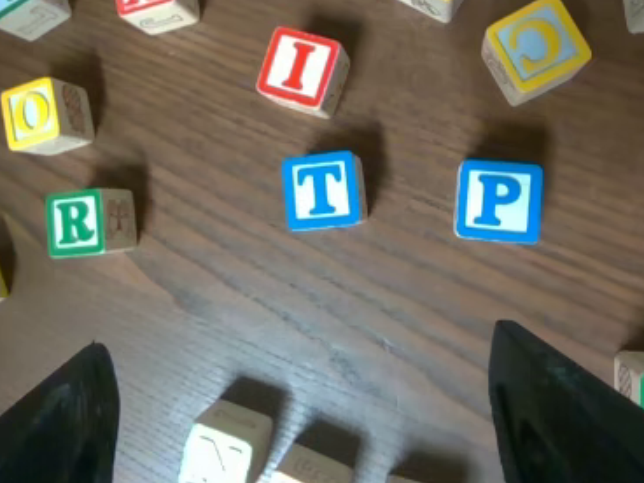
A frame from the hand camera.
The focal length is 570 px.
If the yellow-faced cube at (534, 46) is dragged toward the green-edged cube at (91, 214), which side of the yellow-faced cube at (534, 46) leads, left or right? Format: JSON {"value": "left"}
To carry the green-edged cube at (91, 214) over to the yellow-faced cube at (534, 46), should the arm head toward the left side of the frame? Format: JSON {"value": "no"}
